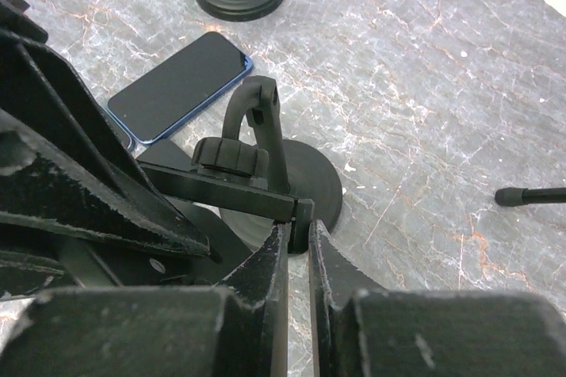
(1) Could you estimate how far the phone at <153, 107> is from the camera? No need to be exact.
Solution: About 14 in.
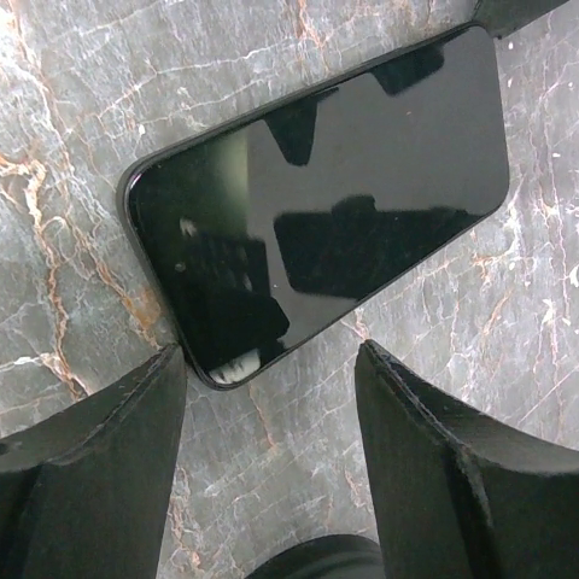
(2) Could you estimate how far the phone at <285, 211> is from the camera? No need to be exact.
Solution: About 6 in.
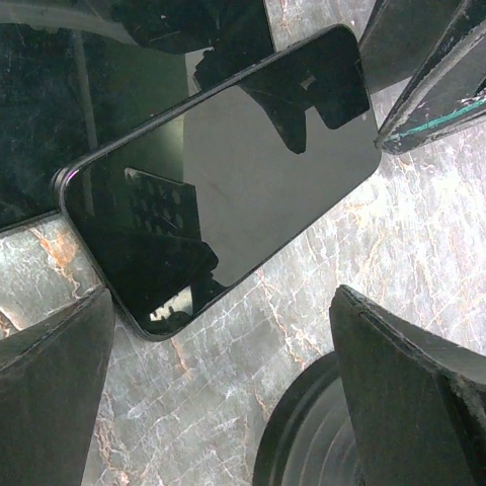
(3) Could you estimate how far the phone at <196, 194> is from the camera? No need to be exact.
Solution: About 6 in.
